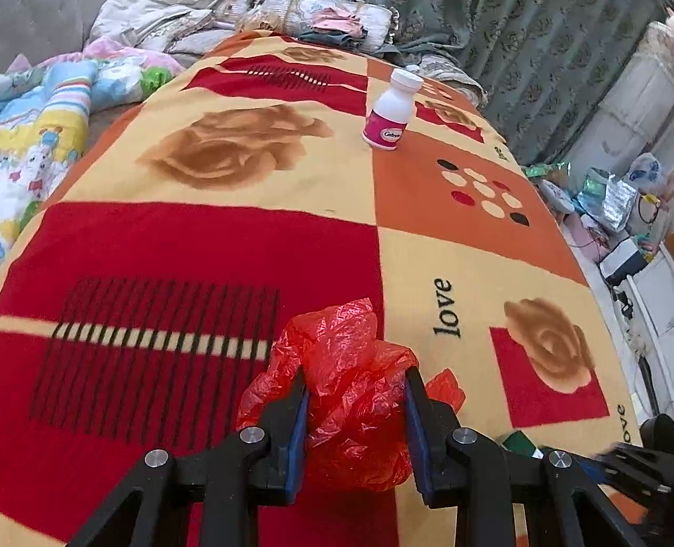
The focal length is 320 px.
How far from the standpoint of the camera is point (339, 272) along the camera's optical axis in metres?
0.241

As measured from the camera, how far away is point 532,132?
1.840m

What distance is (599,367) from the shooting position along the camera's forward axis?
25.7cm

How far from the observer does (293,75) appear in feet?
1.647

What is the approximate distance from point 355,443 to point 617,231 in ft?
7.321

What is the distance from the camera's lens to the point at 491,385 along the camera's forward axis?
21.1 centimetres

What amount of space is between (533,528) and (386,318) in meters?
0.181

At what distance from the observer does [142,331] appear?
17.0cm

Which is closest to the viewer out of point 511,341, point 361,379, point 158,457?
point 158,457

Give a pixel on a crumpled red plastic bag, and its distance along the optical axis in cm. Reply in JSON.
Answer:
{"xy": [354, 402], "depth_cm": 10.0}

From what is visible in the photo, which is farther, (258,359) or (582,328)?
(582,328)

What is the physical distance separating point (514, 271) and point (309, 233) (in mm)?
217

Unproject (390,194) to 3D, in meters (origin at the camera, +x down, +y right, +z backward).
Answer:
(-0.083, 0.054, -0.326)

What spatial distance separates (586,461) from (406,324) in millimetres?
171

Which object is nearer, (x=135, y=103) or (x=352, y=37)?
(x=135, y=103)

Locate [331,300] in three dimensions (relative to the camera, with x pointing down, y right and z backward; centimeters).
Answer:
(1.9, -0.4, -22.4)

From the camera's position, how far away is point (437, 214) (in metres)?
0.328

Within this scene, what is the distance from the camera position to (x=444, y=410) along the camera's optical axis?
8.7 centimetres
